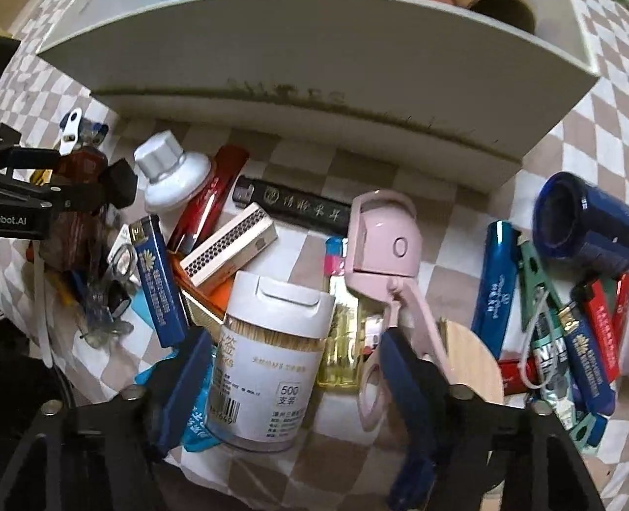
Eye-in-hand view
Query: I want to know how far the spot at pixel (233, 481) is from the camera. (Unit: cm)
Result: 16.2 cm.
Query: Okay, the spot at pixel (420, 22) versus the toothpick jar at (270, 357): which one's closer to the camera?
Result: The spot at pixel (420, 22).
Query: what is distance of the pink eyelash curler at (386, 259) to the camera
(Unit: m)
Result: 0.144 m.
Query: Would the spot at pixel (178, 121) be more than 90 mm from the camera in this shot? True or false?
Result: True.
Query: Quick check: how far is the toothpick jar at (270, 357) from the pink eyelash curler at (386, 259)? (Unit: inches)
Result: 2.8 in.
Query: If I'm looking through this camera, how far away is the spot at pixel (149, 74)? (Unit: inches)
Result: 5.4 in.
